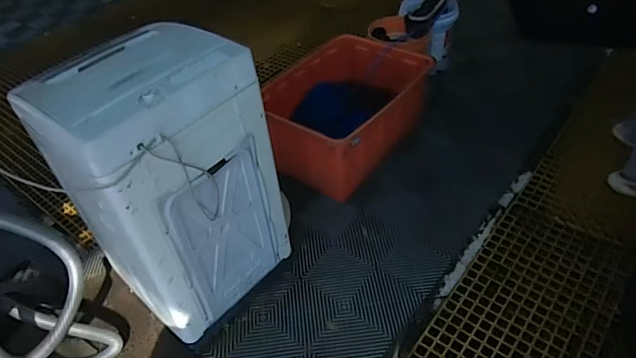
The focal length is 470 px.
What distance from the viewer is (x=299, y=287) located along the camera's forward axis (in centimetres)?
166.7

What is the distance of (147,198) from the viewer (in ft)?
3.623

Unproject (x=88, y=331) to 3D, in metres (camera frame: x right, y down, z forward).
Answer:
(-0.692, 0.458, 1.397)

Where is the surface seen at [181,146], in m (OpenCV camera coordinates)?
(-0.326, -0.078, 1.109)

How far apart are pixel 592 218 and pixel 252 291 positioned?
1327mm

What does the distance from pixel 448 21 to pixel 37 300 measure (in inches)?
88.06

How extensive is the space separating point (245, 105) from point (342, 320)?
79.0 cm

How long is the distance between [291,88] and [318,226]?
2.240 feet

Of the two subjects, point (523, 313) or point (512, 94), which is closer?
point (523, 313)

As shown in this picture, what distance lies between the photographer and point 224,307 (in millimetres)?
1533

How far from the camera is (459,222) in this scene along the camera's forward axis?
6.041 feet

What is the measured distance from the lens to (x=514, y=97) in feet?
6.881

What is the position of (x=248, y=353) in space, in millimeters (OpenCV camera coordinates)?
(-223, 562, 1517)

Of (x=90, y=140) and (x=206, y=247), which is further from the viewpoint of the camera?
(x=206, y=247)

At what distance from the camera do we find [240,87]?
120.9cm

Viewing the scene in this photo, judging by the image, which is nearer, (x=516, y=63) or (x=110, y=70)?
(x=110, y=70)

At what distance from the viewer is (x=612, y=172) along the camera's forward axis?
1946 millimetres

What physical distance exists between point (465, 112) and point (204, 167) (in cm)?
136.6

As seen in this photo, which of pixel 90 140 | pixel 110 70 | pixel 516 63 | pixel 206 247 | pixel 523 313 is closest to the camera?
pixel 90 140

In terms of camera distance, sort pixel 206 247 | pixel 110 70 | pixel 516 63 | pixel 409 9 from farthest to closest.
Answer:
pixel 409 9 > pixel 516 63 > pixel 206 247 > pixel 110 70

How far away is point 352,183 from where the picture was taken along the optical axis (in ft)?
6.255

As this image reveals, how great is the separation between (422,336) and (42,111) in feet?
4.150

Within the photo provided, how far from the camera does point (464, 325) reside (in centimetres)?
155.6
